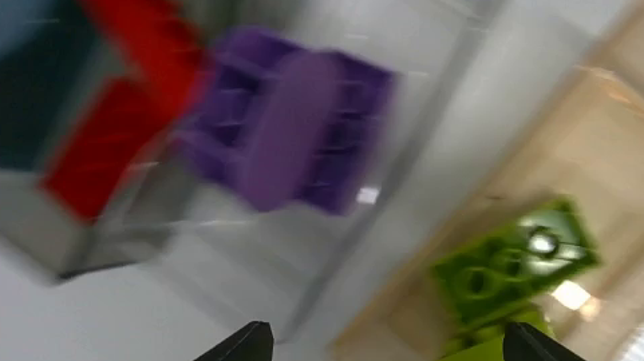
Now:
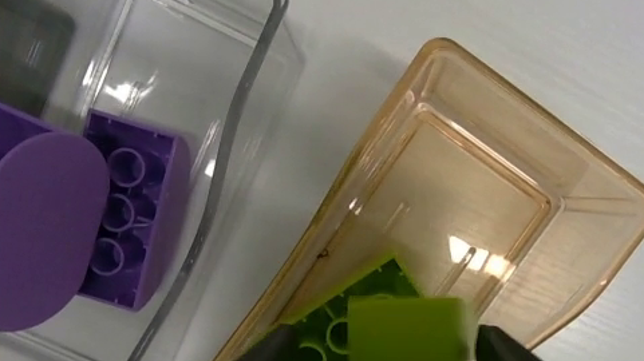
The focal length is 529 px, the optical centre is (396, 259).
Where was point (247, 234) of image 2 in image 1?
[429, 174]
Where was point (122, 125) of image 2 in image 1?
[351, 62]
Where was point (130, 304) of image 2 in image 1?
[338, 211]
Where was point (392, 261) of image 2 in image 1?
[565, 206]
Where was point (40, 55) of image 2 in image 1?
[283, 7]
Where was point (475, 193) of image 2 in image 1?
[643, 158]
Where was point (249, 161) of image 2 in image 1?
[441, 109]
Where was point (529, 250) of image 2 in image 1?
out of view
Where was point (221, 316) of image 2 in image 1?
[395, 243]
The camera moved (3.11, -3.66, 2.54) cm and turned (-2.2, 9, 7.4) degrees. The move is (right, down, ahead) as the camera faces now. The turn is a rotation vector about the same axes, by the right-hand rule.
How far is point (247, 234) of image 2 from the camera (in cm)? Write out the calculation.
In image 1: (429, 174)
Lens distortion: small
Without the rotation = (429, 174) rotated by (2.2, -9, -7.4) degrees = (333, 154)
Parallax in x = 333 - 247 = 86 px
Pixels from centre = 333 - 396 = -63 px
Depth = (focal length · move right - pixels from centre · move ahead) / parallax = (529 · 3.11 - (-63) · 2.54) / 86 = (1645.19 - (-160.02)) / 86 = 1805.21 / 86 = 21.0 cm
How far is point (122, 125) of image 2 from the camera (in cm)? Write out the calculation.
In image 1: (351, 62)
Lens distortion: small
Without the rotation = (351, 62) rotated by (2.2, -9, -7.4) degrees = (236, 45)
Parallax in x = 236 - 122 = 114 px
Pixels from centre = 236 - 396 = -160 px
Depth = (focal length · move right - pixels from centre · move ahead) / parallax = (529 · 3.11 - (-160) · 2.54) / 114 = (1645.19 - (-406.4)) / 114 = 2051.59 / 114 = 18.0 cm
